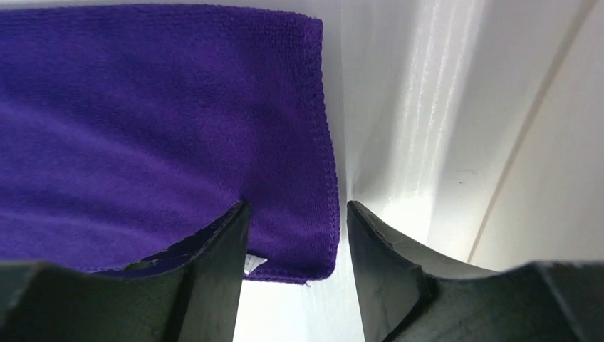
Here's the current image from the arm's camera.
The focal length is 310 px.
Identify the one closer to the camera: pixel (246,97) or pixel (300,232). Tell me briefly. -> The closer one is pixel (246,97).
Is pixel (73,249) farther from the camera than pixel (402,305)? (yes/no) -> Yes.
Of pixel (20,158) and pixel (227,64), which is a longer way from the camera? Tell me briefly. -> Pixel (20,158) lies farther out.
